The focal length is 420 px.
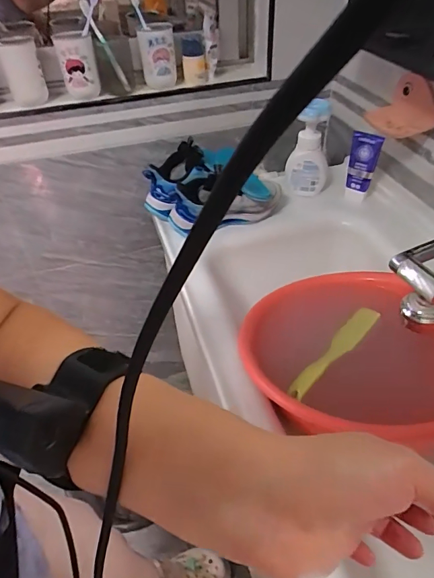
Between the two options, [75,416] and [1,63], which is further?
[1,63]

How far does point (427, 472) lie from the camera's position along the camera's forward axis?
7.32 inches

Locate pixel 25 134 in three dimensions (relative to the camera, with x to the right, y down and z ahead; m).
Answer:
(-0.407, -0.330, 0.887)

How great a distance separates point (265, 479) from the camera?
0.180 m

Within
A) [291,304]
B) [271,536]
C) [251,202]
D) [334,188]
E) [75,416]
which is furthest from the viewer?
[334,188]

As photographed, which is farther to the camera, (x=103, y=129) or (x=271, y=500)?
(x=103, y=129)

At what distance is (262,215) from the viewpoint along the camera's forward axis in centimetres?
82.2

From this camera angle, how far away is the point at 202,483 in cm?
18.9

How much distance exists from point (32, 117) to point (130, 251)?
0.403 meters

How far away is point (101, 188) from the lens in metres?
1.024

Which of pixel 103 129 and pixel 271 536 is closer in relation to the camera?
pixel 271 536

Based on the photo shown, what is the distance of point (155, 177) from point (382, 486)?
2.325 ft

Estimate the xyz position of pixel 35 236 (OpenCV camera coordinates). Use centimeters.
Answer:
(-45.3, -13.2, 104.6)

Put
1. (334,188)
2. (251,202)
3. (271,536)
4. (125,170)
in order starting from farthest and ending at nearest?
1. (125,170)
2. (334,188)
3. (251,202)
4. (271,536)

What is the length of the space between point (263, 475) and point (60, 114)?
922mm

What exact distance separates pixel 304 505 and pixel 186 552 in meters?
1.117

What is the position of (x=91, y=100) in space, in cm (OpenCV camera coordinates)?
(-27.1, -40.8, 89.7)

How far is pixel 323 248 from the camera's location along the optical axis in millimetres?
813

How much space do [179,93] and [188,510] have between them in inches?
36.49

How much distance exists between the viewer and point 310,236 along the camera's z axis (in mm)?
835

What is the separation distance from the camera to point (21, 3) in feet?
5.394

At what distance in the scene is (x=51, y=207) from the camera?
100.6 cm

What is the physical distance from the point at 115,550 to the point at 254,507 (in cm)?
48.4
